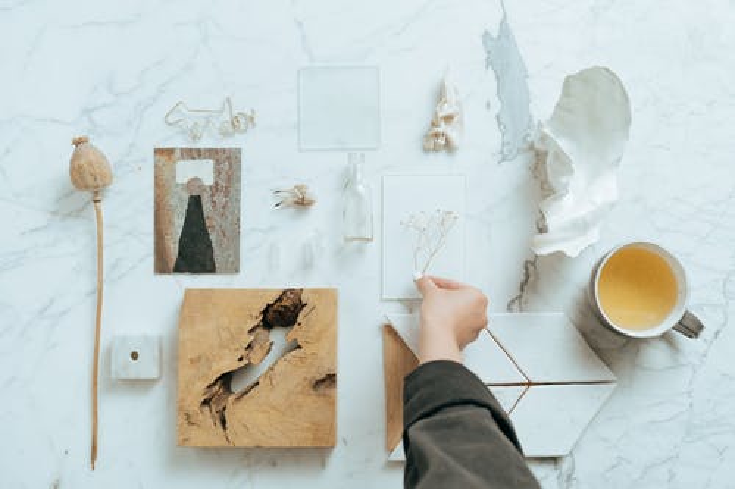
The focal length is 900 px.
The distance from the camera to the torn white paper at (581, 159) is 0.884 m.
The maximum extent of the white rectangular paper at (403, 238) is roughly 0.127 m.
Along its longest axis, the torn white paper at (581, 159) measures 0.184 m.
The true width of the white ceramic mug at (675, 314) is 0.090 m.
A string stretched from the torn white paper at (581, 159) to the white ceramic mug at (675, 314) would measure 0.176 m.
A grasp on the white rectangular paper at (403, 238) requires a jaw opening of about 0.083 m.
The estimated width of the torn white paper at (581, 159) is 0.081 m.
